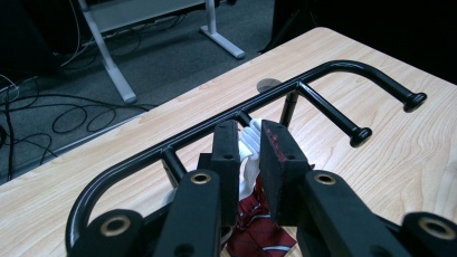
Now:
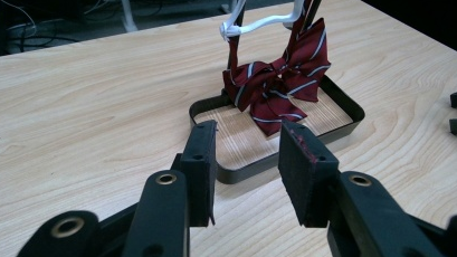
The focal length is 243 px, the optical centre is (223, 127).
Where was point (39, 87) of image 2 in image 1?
out of view
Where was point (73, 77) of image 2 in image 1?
[24, 229]
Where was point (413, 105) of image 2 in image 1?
[420, 182]
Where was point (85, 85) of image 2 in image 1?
[38, 239]
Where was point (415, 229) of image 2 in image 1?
on the gripper
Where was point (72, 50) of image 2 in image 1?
[24, 185]
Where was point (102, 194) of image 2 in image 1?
out of view
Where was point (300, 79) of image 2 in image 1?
hidden
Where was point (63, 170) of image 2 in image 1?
out of view
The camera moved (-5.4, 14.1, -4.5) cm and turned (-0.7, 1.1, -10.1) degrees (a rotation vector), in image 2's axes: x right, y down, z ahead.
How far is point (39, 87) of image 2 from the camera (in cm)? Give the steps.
In image 1: out of view, so can't triangulate
Depth ≈ 30.6 cm
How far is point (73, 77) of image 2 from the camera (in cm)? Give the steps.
In image 1: (24, 229)
Lens distortion: small
Corrected for the turn = (24, 229) rotated by (0.7, -1.1, 10.1) degrees = (2, 190)
Disparity in y = 190 − 77 = 113 px
Pixels from centre = 190 − 127 = 63 px
Depth = (focal length × move down − pixels from centre × move ahead) / disparity = (243 × 14.1 − 63 × (-4.5)) / 113 = (3426.3 − (-283.5)) / 113 = 3709.8 / 113 = 32.8 cm
